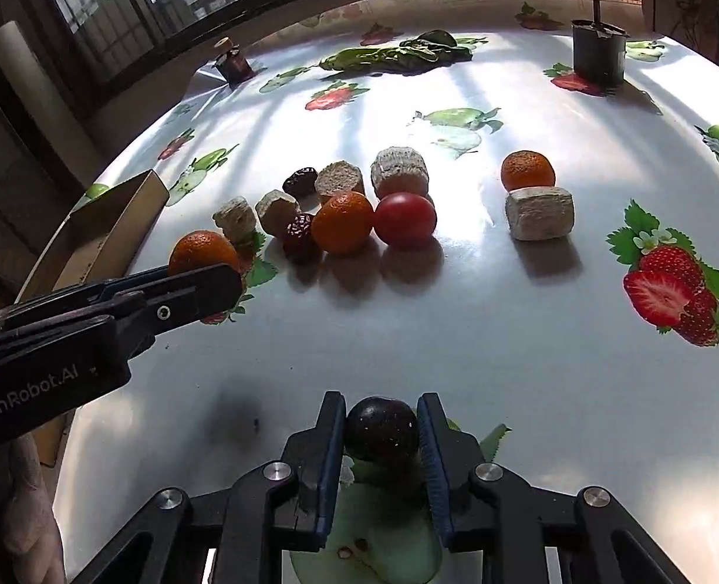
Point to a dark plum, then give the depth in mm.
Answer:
[381,427], 115 mm

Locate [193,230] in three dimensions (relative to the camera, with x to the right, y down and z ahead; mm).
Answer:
(-140, -53, 277)

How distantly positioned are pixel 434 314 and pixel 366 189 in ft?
0.359

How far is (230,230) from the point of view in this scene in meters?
0.230

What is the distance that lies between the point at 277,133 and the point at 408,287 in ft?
0.838

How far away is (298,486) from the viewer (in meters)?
0.078

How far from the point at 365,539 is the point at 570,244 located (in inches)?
6.53

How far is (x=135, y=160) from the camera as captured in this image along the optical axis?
1.643 feet

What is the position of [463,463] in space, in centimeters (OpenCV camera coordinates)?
(2.6, 4.4, 8.2)

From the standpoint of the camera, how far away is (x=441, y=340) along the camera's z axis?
0.153 meters

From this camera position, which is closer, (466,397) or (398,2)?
(466,397)

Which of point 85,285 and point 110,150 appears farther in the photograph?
point 110,150

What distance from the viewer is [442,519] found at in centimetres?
6.8

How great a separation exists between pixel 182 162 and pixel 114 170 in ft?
0.682

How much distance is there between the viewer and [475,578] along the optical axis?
9.1 cm

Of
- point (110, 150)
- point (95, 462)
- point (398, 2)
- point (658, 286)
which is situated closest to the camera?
point (658, 286)

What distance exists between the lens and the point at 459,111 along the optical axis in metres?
0.268

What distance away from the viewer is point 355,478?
0.128 metres
